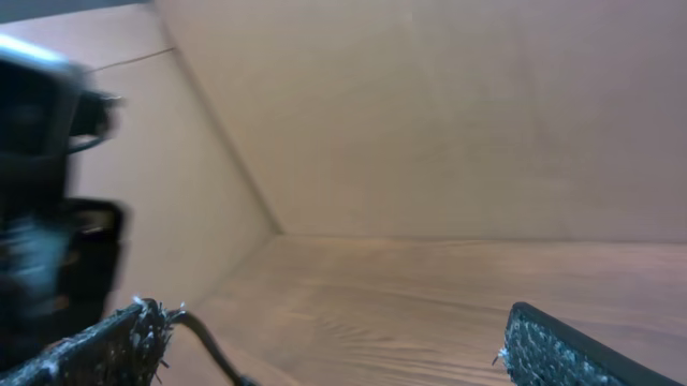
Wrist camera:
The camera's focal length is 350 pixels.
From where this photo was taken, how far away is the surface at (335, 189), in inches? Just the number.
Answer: 33.8
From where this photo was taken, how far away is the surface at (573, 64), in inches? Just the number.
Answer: 17.2
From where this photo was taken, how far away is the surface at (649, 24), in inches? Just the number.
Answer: 14.8
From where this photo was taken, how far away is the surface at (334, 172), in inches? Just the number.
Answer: 32.4
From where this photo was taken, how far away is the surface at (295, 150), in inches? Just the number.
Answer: 34.3
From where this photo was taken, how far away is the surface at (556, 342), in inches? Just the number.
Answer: 2.9
